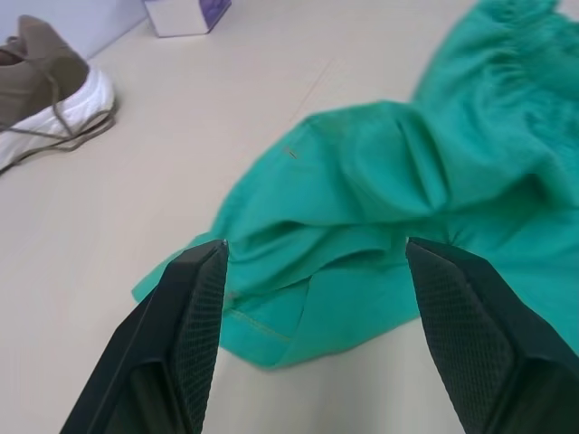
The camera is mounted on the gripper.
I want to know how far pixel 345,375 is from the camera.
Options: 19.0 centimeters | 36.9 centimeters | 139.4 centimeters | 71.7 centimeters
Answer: 19.0 centimeters
